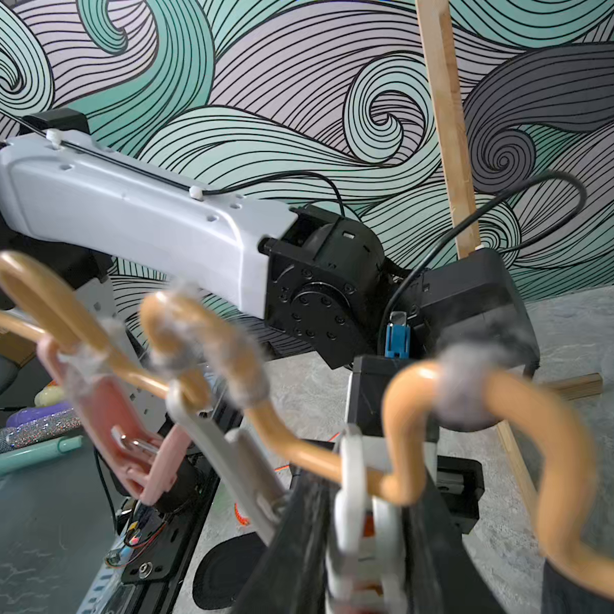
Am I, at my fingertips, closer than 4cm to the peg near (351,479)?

Yes.

